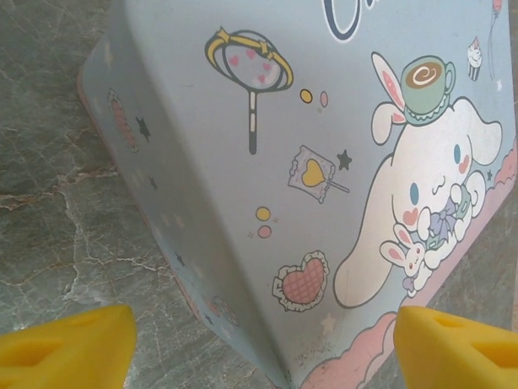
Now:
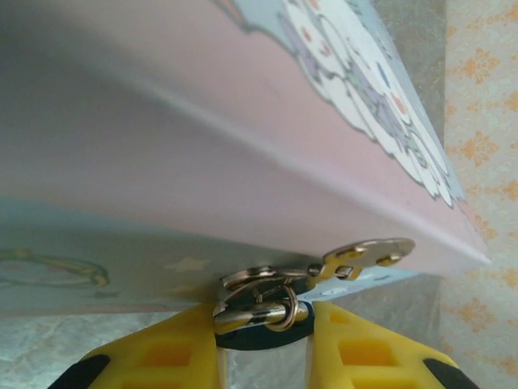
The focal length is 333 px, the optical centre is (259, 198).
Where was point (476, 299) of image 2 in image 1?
out of view
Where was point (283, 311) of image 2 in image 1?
moved
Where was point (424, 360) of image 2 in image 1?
on the gripper
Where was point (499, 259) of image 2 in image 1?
out of view
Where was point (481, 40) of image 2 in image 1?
out of view
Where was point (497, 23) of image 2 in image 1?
out of view
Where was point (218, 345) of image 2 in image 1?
on the gripper
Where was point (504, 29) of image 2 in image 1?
out of view
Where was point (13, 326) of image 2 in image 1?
out of view
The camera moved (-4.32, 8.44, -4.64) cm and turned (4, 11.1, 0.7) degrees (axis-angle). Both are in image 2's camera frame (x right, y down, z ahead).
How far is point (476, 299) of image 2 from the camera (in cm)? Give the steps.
Match in image 1: out of view, so can't triangulate
Depth ≈ 55.9 cm
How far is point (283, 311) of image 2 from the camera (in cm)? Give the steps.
Match in image 1: it moved, so can't triangulate
Depth ≈ 7.1 cm
